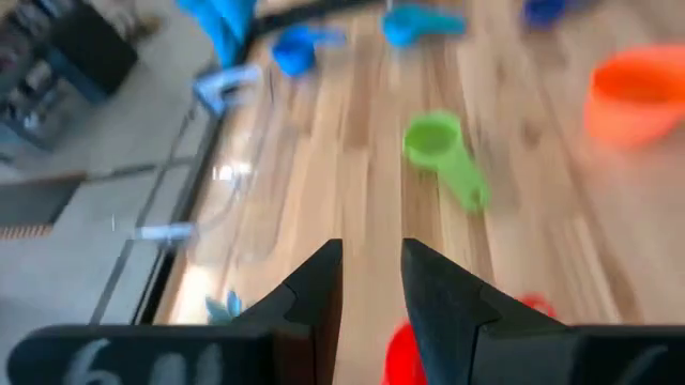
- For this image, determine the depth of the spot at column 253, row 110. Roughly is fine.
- ~62 cm
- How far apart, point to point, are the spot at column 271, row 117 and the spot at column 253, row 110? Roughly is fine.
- ~5 cm
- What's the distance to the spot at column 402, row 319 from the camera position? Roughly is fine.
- ~34 cm
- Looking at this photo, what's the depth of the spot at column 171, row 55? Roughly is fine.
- ~322 cm
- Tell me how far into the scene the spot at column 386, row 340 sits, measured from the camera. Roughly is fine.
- ~33 cm
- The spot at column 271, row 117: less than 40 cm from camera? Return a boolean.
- false
